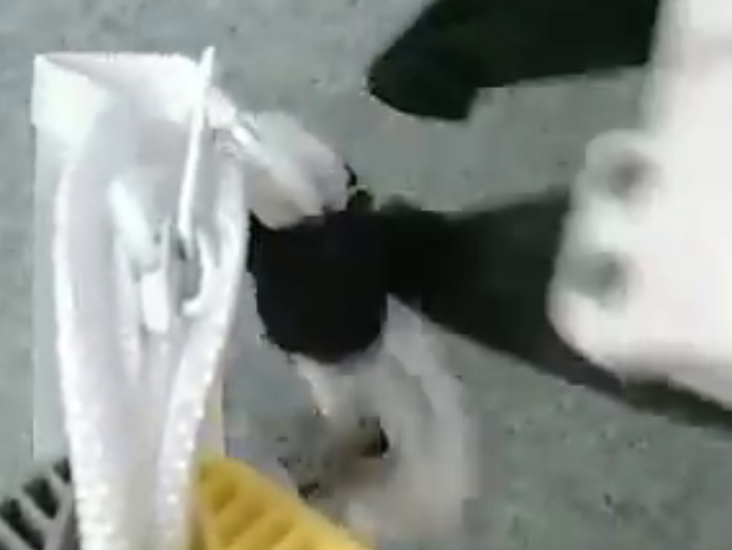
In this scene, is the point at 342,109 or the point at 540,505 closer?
the point at 540,505

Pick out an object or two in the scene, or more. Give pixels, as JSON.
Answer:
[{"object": "clear pouch", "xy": [142, 230]}]

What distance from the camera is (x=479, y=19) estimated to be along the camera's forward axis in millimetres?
180

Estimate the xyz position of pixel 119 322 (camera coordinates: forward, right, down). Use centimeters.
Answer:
(11.5, -2.5, 0.5)

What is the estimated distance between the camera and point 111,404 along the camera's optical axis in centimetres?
11.1

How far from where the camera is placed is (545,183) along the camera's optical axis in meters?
0.42

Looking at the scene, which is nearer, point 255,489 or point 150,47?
point 255,489

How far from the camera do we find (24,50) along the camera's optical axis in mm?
458

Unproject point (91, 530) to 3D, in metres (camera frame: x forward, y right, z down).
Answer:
(0.108, -0.026, 0.024)

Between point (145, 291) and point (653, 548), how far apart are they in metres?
0.28

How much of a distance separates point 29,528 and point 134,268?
0.092ft

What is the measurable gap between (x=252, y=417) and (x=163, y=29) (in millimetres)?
169

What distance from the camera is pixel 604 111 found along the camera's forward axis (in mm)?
429

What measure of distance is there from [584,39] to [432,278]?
0.126ft

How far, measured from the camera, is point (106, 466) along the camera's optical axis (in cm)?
11.0

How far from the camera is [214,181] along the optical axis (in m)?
0.13

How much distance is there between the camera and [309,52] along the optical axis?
0.45 m

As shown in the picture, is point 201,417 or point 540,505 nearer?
point 201,417
